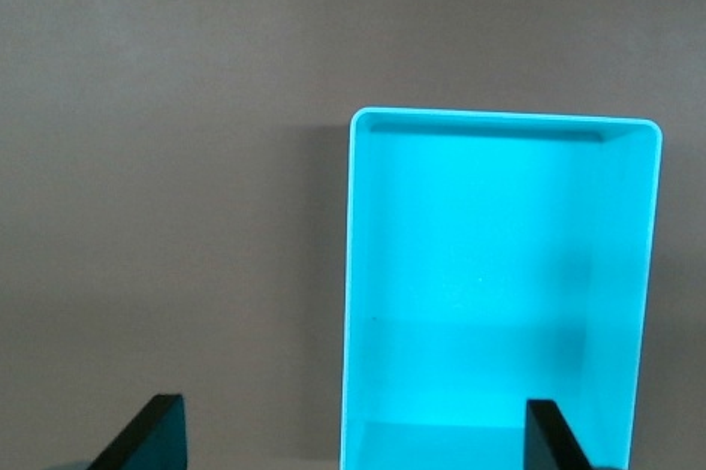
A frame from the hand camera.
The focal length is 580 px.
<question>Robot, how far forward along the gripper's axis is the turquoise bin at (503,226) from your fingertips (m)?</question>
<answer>About 0.393 m.</answer>
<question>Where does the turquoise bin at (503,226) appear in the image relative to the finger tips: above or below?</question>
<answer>Above.</answer>
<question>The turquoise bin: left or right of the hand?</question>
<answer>Right.</answer>
